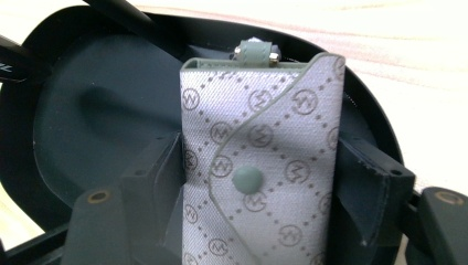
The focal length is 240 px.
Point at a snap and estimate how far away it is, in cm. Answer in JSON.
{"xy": [247, 180], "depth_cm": 8.2}
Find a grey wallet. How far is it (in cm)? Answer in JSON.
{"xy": [258, 144], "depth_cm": 8.0}
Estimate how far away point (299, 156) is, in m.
0.080
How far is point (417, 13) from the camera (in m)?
0.115
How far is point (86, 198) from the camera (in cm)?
6.2
